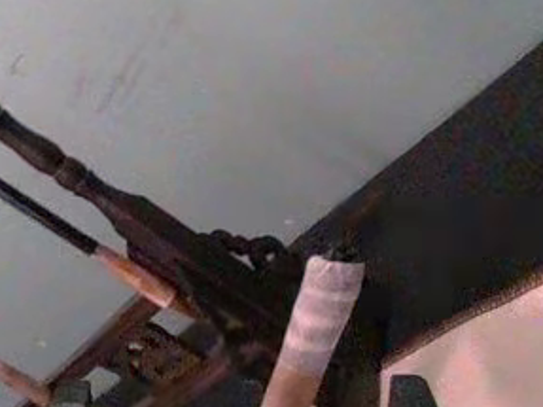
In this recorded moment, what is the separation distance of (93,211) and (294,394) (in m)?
0.367

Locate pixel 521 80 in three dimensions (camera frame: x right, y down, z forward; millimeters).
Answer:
(124, -62, 383)

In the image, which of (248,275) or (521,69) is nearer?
(248,275)

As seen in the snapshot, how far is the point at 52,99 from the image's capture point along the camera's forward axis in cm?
47.9

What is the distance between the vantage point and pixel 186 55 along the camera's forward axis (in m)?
0.440

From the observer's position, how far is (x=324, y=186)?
1.609ft

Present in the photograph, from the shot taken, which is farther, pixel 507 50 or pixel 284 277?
pixel 507 50

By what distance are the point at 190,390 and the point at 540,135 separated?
0.670 feet

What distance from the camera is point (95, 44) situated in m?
0.444

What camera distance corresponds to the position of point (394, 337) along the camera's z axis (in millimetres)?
351

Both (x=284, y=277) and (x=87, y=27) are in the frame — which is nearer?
(x=284, y=277)

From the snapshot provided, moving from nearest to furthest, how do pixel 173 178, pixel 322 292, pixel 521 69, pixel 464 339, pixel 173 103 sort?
pixel 322 292, pixel 464 339, pixel 521 69, pixel 173 103, pixel 173 178

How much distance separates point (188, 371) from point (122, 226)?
9.9 centimetres

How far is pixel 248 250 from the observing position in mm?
334

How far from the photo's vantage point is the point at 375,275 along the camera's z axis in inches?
15.70

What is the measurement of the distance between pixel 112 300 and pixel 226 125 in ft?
0.723

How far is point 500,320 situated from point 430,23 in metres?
0.177

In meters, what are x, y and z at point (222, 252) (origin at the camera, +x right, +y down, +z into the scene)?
(-0.021, 0.021, 0.318)

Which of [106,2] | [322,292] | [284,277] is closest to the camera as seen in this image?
[322,292]

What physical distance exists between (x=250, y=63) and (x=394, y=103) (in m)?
0.087

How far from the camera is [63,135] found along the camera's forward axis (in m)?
0.500

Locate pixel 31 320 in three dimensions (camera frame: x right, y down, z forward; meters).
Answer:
(-0.216, 0.106, 0.659)

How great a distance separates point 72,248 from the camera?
0.581 m
